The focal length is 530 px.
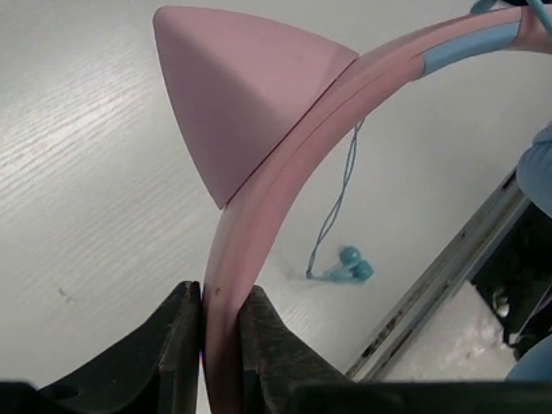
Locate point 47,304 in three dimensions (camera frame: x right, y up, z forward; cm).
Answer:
(-15.3, -6.5, 34.0)

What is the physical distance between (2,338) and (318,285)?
24.4cm

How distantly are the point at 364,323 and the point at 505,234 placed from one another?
7.74 inches

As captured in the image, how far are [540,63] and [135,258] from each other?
54.8 cm

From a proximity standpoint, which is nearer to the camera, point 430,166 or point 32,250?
point 32,250

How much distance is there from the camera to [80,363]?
341 millimetres

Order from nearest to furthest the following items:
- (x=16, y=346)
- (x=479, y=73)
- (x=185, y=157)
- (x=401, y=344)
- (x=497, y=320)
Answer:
(x=16, y=346)
(x=185, y=157)
(x=401, y=344)
(x=497, y=320)
(x=479, y=73)

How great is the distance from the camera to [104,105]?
0.392 meters

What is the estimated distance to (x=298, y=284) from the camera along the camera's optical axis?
434mm

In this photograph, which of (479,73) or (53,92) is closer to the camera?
(53,92)

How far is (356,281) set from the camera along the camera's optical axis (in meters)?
0.462

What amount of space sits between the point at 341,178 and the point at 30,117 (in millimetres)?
263

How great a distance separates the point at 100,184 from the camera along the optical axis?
376 mm

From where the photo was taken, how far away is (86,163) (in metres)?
0.375

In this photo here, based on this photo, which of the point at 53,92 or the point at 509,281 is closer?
the point at 53,92

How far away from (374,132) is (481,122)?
5.82 inches

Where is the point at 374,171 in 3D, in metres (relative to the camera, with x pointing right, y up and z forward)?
(0.091, 0.032, 0.501)

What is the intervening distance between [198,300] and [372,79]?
2.61 inches

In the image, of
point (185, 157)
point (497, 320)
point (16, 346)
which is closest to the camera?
point (16, 346)

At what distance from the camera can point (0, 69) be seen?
1.188 ft

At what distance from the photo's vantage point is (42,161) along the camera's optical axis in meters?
0.360

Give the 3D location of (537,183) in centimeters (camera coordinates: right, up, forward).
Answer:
(7.0, 0.6, 14.6)

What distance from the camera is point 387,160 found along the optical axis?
511mm
